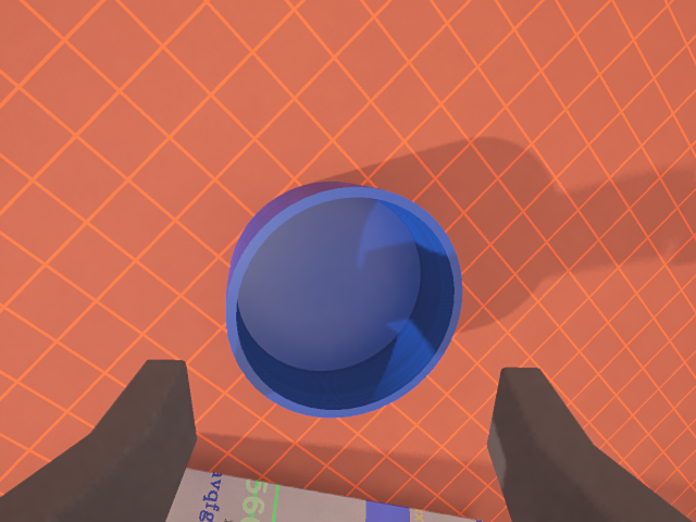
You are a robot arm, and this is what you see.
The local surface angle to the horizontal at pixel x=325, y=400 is 87 deg.
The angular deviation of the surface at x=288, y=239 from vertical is 90 deg.
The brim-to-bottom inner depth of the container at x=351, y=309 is 1.9 cm.
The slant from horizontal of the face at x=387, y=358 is 86 deg.
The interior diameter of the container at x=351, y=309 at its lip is 5.7 cm.
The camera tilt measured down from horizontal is 67 deg.
